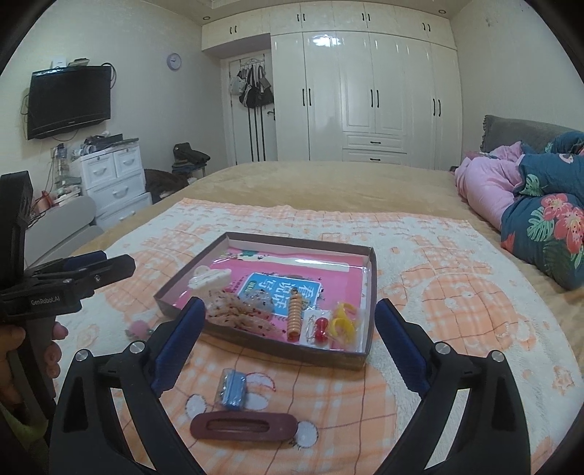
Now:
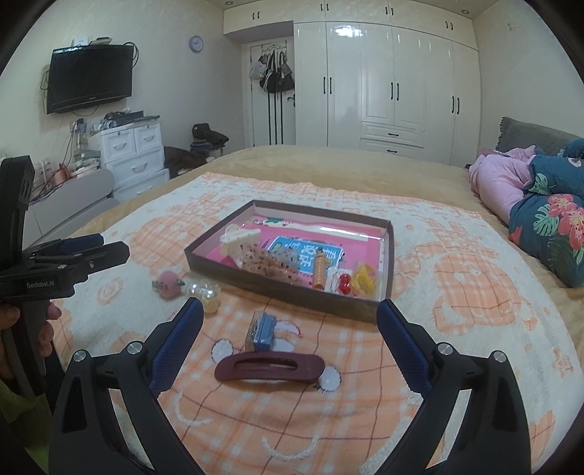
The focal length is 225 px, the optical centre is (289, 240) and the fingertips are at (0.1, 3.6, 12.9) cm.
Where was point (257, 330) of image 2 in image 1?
[226, 390]
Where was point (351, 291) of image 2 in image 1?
[328, 340]
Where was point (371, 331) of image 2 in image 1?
[352, 380]
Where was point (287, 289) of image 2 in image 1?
[258, 340]
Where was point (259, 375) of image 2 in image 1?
[231, 436]
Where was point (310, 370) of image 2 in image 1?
[283, 430]
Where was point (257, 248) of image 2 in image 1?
[225, 294]
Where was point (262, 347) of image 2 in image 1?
[232, 407]
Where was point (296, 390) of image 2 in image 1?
[270, 448]
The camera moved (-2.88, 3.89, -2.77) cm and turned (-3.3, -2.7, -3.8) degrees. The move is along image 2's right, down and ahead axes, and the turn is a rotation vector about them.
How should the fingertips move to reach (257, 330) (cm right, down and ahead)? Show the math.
Same point in image 1: (226, 390)
Lens distortion: too large to triangulate
Depth ~ 21.0 cm
Right of the camera ~ -3.2 cm
Down from the camera ~ 8.9 cm
From the fingertips = (right, down, depth) - fingertips = (-3.2, 8.9, 21.0) - (0.1, 3.6, 12.9) = (-3.3, 5.3, 8.1) cm
Between the fingers? no
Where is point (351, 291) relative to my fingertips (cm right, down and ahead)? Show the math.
Same point in image 1: (328, 340)
Lens distortion: too large to triangulate
Depth ~ 27.6 cm
Right of the camera ~ 8.0 cm
Down from the camera ~ 6.5 cm
From the fingertips = (right, down, depth) - fingertips = (8.0, 6.5, 27.6) - (0.1, 3.6, 12.9) = (7.9, 2.9, 14.7) cm
Between the fingers? no
